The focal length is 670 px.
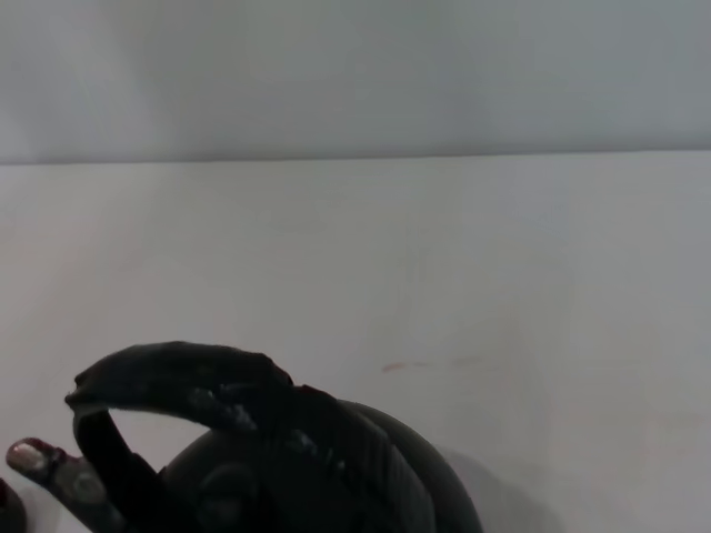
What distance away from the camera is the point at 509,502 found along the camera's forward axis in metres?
0.290

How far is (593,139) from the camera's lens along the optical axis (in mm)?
443

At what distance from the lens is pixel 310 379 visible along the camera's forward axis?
14.46 inches

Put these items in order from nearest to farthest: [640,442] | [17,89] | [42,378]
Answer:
[640,442] < [42,378] < [17,89]

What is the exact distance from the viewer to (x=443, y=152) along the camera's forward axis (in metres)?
0.492

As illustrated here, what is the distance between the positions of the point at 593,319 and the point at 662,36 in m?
0.167

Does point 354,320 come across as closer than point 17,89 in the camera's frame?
Yes

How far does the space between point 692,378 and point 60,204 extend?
51.3 cm

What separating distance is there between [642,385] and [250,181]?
333 mm

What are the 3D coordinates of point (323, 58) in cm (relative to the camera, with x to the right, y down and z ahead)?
(-2.7, -14.5, 46.6)

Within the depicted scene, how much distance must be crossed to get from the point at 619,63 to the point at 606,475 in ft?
0.791

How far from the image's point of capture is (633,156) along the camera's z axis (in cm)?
42.3

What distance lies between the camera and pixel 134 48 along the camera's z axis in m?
0.521

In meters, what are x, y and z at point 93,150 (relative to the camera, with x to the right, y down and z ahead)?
(-0.252, -0.110, 0.635)

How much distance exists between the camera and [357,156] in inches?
20.61

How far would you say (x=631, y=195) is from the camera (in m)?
0.399

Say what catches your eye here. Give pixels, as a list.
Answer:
- handle [190, 379]
- spout [50, 468]
- pot [367, 479]

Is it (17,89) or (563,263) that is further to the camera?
(17,89)
